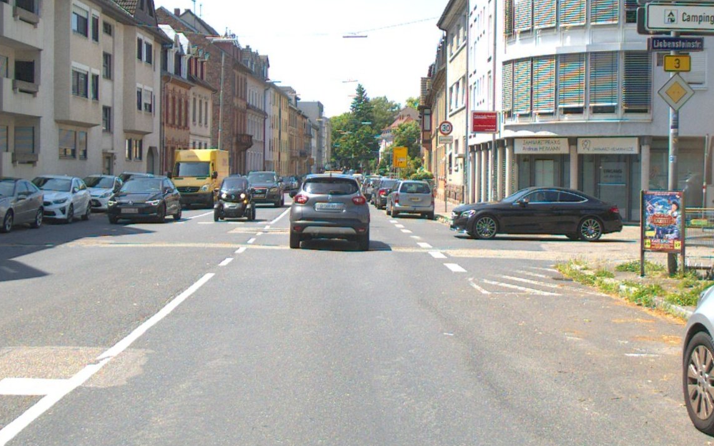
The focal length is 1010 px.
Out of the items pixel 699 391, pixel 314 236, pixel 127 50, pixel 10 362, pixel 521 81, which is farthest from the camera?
pixel 127 50

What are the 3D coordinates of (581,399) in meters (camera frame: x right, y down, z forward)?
(1.59, 1.19, 7.19)

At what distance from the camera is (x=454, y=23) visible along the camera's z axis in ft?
181

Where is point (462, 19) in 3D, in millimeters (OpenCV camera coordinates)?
(5433, -9989, 51533)

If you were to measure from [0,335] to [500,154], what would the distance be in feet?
100

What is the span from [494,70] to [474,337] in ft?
97.0

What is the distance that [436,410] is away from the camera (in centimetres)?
681

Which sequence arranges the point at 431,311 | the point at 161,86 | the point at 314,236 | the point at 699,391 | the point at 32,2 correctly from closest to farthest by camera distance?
the point at 699,391
the point at 431,311
the point at 314,236
the point at 32,2
the point at 161,86

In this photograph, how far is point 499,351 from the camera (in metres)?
8.92

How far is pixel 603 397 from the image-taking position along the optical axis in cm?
720

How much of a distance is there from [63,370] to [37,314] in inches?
124

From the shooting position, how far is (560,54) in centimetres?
3318

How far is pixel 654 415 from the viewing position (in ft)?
21.8

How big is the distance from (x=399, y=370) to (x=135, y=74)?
51.6 meters

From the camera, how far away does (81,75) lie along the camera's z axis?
48378 millimetres

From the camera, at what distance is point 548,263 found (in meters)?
18.6

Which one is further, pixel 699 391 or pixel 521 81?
pixel 521 81

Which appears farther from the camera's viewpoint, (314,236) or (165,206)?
(165,206)

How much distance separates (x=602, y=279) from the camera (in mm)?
15259

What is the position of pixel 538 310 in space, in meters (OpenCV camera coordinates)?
(2.11, 0.97, 11.78)

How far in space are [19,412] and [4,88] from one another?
114 feet

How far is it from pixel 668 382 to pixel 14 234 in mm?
20994

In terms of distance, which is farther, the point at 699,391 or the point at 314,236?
the point at 314,236
